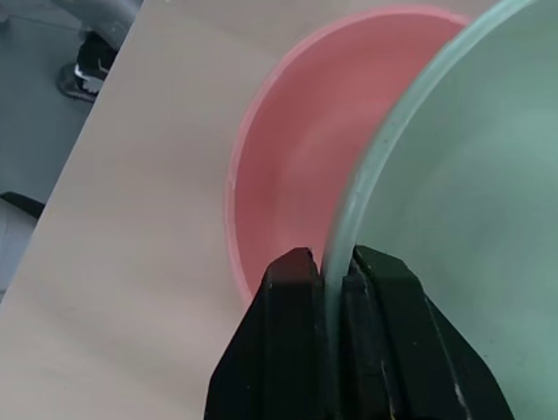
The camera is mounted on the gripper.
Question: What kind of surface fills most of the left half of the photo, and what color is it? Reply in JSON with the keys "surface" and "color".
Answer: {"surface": "tabletop", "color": "beige"}

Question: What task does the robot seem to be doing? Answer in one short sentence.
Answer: It seems to be moving one bowl over or next to another.

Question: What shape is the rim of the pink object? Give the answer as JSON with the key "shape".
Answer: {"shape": "round"}

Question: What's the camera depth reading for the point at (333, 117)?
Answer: Around 20.7 centimetres

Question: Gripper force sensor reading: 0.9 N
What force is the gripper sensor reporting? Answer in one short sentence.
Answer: The gripper force sensor reads 0.9 N.

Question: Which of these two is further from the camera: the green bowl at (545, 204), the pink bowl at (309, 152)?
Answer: The pink bowl

